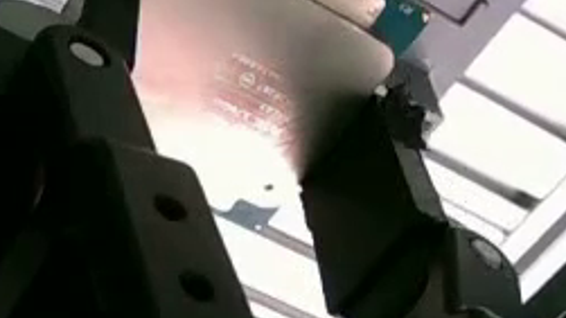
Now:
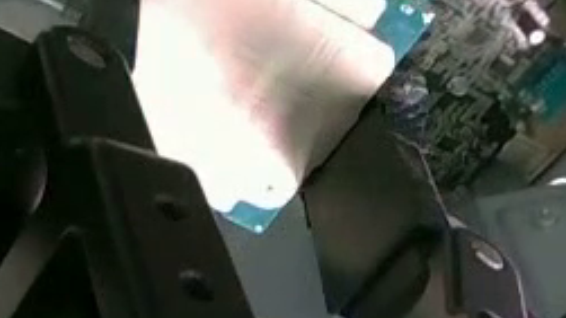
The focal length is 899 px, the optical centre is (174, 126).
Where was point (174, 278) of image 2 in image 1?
on the gripper
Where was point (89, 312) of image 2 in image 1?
on the gripper
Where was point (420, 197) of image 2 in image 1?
on the gripper
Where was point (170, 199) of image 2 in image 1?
on the gripper
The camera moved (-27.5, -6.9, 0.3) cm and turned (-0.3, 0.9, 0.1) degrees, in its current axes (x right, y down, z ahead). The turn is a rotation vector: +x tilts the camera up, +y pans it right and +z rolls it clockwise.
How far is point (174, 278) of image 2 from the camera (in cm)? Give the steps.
Match in image 1: it moves with the camera, so can't triangulate
Depth ≈ 7.8 cm
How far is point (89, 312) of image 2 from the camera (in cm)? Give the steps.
Match in image 1: it moves with the camera, so can't triangulate
Depth ≈ 8.1 cm
